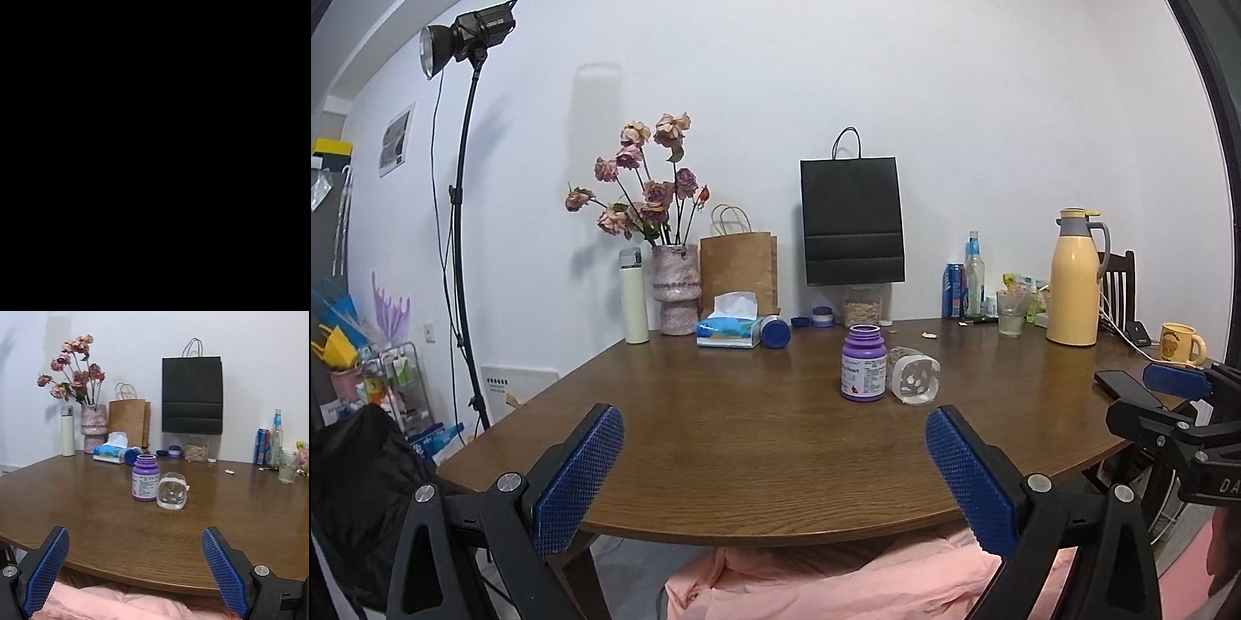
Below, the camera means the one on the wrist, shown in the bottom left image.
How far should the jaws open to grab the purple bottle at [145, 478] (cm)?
Around 6.4 cm
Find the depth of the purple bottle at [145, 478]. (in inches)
Around 18.3 in
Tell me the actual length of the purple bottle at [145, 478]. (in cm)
Around 10.8 cm
